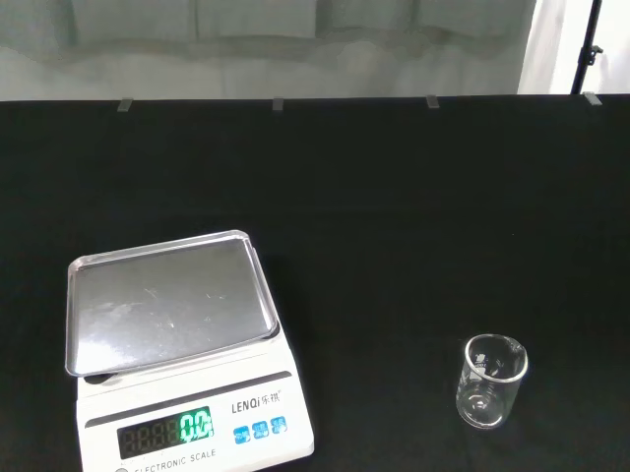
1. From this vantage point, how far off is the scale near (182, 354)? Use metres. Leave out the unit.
0.537
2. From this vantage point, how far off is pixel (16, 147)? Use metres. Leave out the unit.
0.915
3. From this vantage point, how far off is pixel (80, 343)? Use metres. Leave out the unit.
0.543
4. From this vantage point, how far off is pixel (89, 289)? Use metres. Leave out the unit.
0.595
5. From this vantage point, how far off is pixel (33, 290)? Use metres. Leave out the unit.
0.687
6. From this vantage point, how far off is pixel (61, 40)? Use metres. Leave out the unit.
1.147
